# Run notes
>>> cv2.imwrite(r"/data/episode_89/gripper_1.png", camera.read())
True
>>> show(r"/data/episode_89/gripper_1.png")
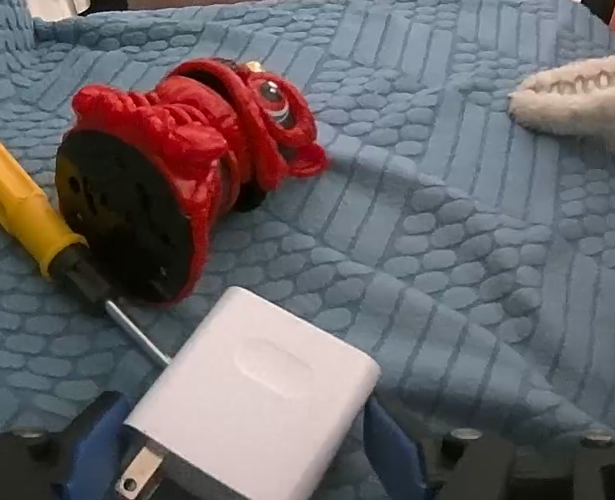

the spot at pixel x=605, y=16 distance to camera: 40.3 cm
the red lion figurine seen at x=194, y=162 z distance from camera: 18.3 cm
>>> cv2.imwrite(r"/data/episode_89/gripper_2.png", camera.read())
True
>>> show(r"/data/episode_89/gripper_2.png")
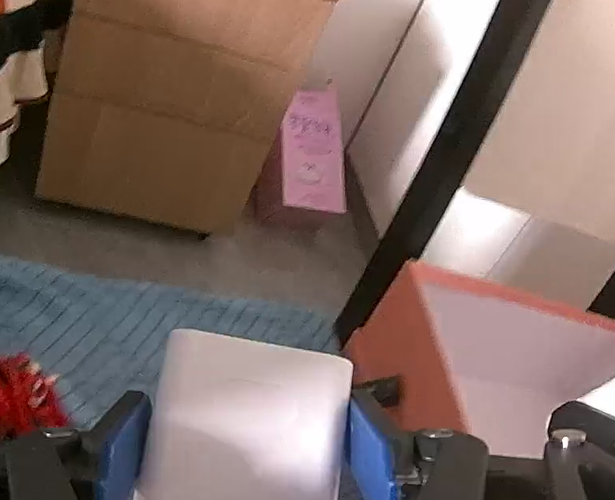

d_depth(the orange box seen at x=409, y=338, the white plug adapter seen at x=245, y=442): 37.4 cm
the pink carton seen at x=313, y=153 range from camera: 148.0 cm
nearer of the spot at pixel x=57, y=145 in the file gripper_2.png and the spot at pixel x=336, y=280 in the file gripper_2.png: the spot at pixel x=57, y=145 in the file gripper_2.png
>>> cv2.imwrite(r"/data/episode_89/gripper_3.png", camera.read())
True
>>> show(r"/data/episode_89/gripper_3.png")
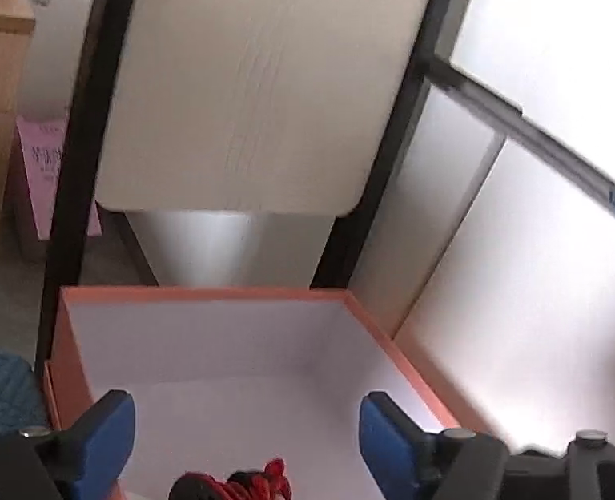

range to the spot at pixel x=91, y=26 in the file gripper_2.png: 96.0 cm
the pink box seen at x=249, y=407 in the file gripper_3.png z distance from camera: 64.4 cm
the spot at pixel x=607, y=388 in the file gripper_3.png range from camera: 50.6 cm
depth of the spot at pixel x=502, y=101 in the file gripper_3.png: 59.7 cm
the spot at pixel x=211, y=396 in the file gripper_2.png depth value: 13.0 cm
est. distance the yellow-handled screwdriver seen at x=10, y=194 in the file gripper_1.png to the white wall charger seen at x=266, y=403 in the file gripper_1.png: 14.5 cm
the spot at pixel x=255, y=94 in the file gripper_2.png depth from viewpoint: 110.1 cm
